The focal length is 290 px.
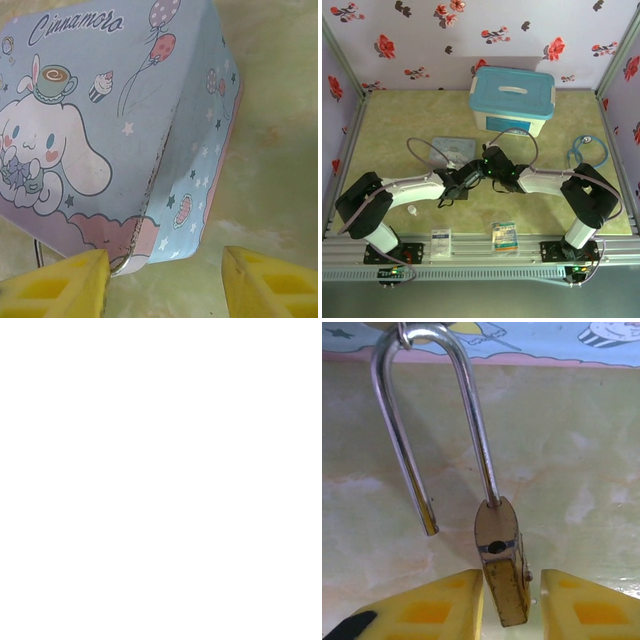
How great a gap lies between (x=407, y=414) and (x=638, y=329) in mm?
80

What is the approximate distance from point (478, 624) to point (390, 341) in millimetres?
80

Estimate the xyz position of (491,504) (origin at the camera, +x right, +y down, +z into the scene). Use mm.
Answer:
(4, 8, 93)

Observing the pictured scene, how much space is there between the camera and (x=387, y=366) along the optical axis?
0.216 ft

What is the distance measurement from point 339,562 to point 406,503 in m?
0.036

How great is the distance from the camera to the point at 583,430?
0.100 m

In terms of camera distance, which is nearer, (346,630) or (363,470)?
(346,630)

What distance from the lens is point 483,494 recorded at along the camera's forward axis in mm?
107

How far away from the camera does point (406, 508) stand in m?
0.112

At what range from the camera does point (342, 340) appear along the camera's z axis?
0.091m

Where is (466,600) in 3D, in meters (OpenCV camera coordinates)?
(-0.003, 0.029, 0.071)

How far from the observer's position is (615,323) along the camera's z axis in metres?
0.065

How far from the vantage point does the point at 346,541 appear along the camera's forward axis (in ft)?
0.382

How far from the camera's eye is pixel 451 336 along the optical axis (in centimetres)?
6.6

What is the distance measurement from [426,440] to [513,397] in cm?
3.6

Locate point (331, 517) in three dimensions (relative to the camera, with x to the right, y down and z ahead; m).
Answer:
(-0.058, 0.014, 0.117)

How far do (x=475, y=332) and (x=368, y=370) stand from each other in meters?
0.052

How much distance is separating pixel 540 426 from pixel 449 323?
0.161 feet

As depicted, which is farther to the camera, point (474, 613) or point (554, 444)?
point (554, 444)

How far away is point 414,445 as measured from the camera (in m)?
0.110

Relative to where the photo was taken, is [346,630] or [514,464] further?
[514,464]
